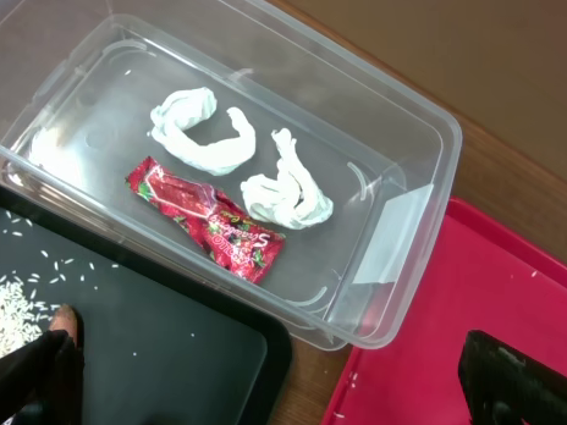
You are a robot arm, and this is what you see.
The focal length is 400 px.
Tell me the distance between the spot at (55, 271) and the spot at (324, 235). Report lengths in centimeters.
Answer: Roughly 22.0 cm.
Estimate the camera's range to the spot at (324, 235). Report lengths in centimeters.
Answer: Roughly 35.6 cm.
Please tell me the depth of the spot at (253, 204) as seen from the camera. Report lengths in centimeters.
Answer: Roughly 32.7 cm.
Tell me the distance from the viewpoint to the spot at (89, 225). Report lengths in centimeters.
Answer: Roughly 30.6 cm.
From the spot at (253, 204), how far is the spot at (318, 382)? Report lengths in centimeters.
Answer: Roughly 15.5 cm.
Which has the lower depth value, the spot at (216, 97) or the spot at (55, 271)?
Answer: The spot at (55, 271).
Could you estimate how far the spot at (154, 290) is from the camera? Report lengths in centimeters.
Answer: Roughly 30.9 cm.
